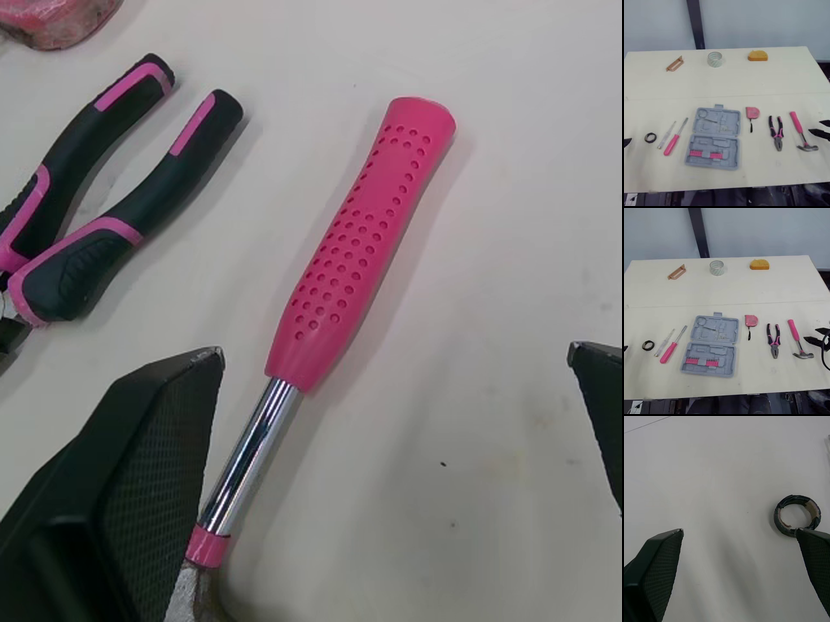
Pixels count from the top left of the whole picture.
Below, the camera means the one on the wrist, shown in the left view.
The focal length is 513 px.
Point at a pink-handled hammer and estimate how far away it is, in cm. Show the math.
Location: (354, 246)
Edge pixels: (200, 563), (430, 101)
Apparent span = √((430 - 200)² + (563 - 101)²) = 516 px
True span ≈ 15.1 cm
Distance from the camera = focal length × true span / apparent span = 513 × 15.1 / 516 = 15.0 cm
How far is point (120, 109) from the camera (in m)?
0.189
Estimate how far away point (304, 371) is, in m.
0.141
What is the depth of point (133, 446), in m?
0.064
